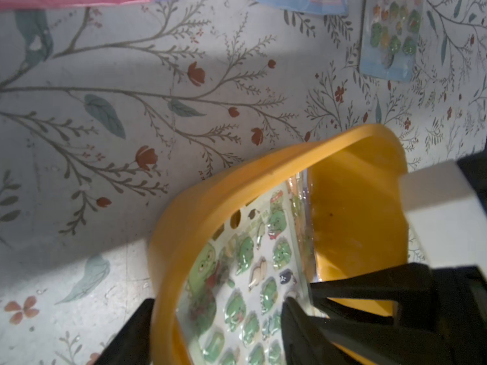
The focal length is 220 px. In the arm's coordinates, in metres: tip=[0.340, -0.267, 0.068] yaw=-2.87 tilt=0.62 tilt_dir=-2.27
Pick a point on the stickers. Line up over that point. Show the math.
Stickers: pixel (243, 295)
Where the gripper would land: (207, 296)
Error right in the picture ~ 0.024 m
Error up in the picture ~ -0.009 m
Picture right, in the arm's axes = (cos(yaw), sin(yaw)) = (cos(-2.87), sin(-2.87)) = (-0.963, -0.268)
Picture up, in the arm's axes = (-sin(yaw), cos(yaw)) = (0.268, -0.963)
Move = error right * picture right + error up * picture up = 0.024 * (-0.963, -0.268) + (-0.009) * (0.268, -0.963) = (-0.026, 0.002) m
New position = tip + move = (0.340, -0.267) + (-0.026, 0.002) = (0.314, -0.265) m
Length of the move = sqrt((-0.026)**2 + 0.002**2) = 0.026 m
Lined up already (within 0.02 m)? 0.026 >= 0.02, so no
